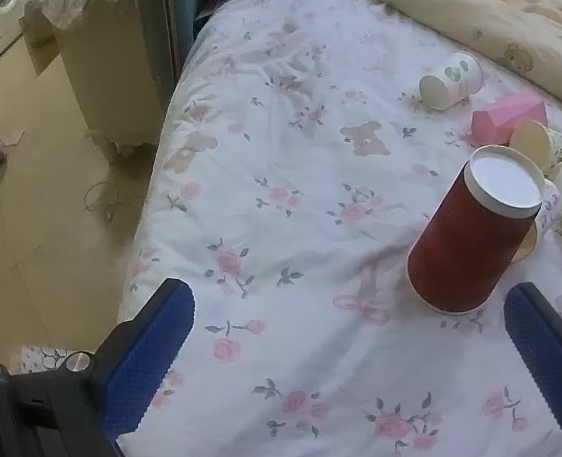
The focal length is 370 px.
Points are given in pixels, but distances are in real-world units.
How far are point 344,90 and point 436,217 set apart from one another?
0.910ft

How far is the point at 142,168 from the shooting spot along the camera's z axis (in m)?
1.034

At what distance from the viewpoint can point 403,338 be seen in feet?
0.862

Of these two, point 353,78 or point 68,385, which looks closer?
point 68,385

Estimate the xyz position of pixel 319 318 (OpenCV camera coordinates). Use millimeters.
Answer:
(28, 69, 273)

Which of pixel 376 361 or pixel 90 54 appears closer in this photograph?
pixel 376 361

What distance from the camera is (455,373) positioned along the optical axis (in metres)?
0.241

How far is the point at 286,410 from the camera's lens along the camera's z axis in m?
0.227

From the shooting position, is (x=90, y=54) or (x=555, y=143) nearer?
(x=555, y=143)

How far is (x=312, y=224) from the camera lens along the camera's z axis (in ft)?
1.085

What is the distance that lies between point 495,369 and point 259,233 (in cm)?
23.0

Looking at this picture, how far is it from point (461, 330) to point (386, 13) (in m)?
0.635

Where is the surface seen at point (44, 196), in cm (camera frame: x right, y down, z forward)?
(-77.3, -7.1, 100.5)

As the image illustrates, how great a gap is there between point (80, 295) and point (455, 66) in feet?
3.086

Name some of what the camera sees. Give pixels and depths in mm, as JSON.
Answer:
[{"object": "dark red ribbed paper cup", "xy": [471, 243], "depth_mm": 219}]

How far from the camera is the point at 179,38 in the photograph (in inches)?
19.62

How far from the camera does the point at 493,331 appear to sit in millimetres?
259

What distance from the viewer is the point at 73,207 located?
0.979 m
